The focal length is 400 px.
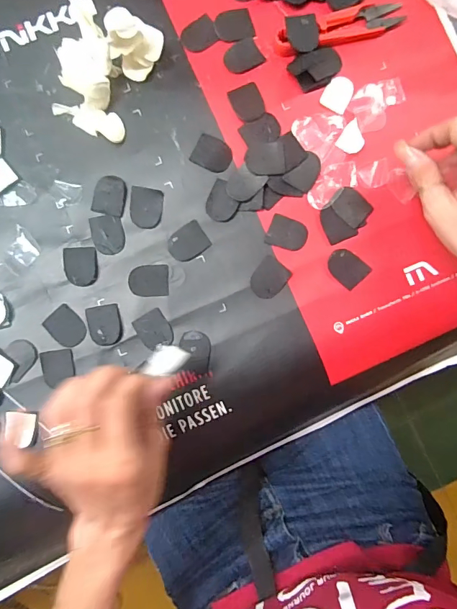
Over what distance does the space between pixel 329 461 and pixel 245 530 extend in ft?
0.405

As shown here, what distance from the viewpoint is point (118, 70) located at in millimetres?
352

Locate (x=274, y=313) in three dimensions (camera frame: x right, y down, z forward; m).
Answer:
(0.040, 0.008, 0.350)

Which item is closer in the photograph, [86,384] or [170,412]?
[86,384]

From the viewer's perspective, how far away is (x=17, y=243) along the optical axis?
35.4 centimetres

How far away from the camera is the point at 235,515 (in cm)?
45.8

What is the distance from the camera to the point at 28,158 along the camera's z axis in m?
0.360

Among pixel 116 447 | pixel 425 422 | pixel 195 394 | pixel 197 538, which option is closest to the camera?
pixel 116 447

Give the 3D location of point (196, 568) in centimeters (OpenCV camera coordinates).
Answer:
(-3.6, 29.6, 45.1)

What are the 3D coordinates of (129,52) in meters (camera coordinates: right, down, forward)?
(-0.084, -0.212, 0.344)

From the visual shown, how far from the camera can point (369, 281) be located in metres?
0.350

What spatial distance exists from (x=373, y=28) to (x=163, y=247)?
0.872ft

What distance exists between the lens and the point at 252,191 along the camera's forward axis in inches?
13.82

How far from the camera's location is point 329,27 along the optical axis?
1.154 feet

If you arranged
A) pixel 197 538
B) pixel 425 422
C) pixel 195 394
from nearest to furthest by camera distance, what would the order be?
pixel 195 394
pixel 197 538
pixel 425 422

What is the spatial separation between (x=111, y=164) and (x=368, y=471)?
0.430 metres

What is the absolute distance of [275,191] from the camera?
13.87 inches

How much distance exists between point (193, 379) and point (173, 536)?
23.9cm

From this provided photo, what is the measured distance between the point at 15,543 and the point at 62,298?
243 mm

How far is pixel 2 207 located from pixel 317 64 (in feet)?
0.985

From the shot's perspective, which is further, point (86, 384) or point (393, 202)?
point (393, 202)

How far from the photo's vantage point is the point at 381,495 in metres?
0.455

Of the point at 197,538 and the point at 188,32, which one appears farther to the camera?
the point at 197,538
